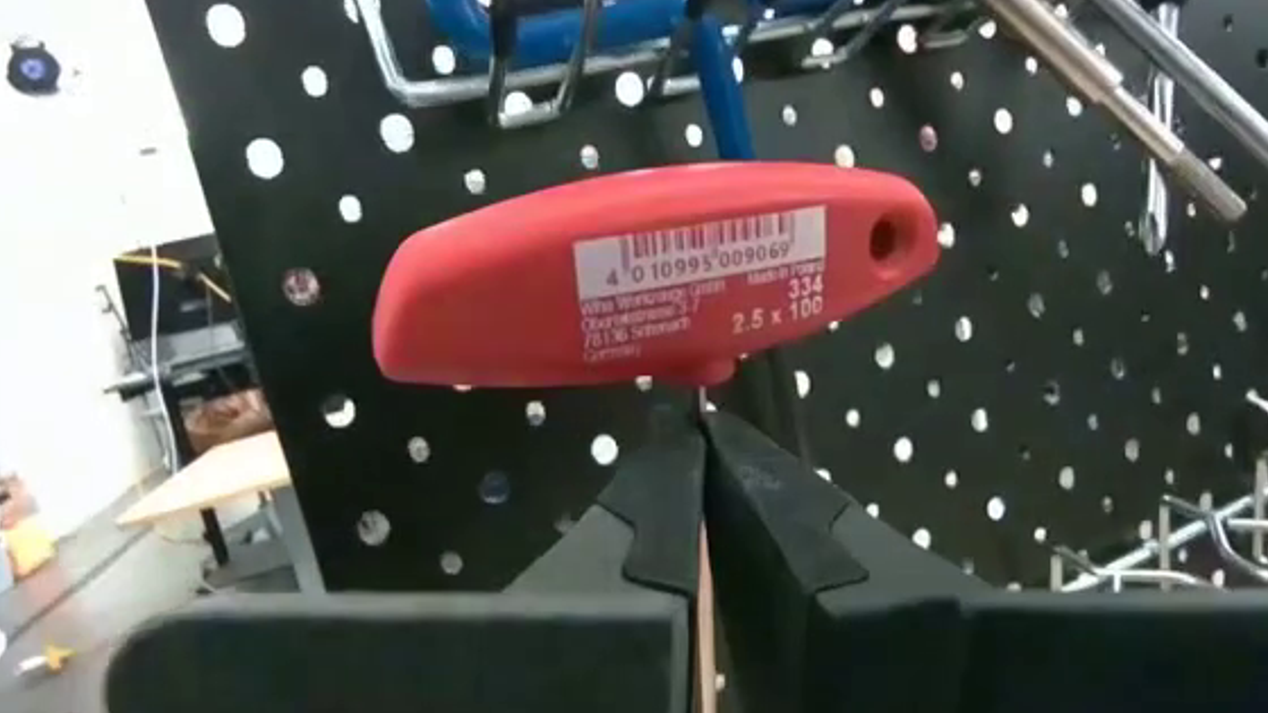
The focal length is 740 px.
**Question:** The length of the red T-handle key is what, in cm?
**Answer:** 7.3cm

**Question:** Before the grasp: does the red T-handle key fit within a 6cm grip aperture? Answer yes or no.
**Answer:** yes

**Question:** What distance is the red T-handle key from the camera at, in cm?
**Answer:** 9.1cm

